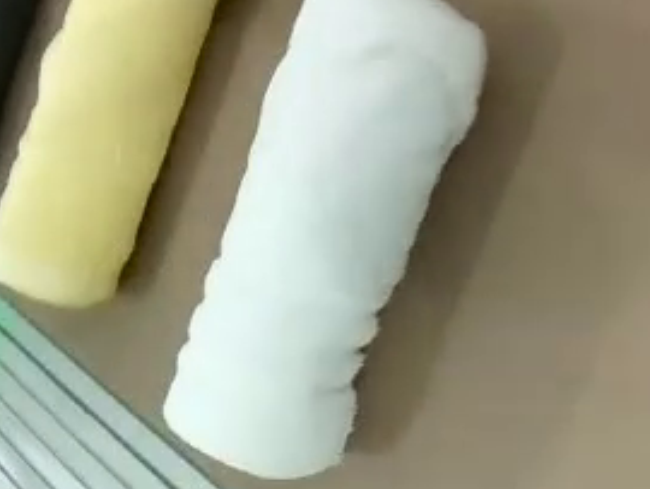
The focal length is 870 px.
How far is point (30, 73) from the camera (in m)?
0.581
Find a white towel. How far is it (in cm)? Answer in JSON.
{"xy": [379, 78], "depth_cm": 30.8}
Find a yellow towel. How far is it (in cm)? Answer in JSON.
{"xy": [121, 59], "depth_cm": 42.7}
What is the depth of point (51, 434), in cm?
78.2
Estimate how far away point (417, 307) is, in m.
0.380
